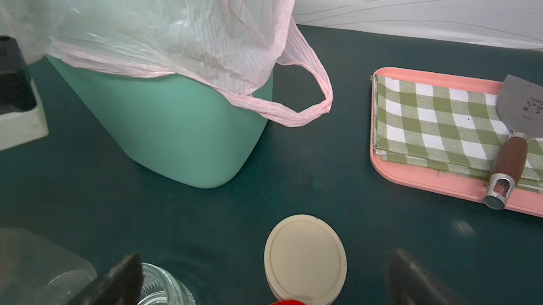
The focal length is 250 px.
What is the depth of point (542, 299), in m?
0.229
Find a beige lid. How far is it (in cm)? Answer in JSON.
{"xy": [305, 256], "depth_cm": 24.6}
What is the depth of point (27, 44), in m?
0.160
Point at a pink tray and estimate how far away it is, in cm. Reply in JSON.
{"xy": [416, 177], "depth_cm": 31.1}
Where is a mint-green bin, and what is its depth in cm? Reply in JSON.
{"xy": [172, 123], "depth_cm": 22.6}
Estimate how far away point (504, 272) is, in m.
0.245
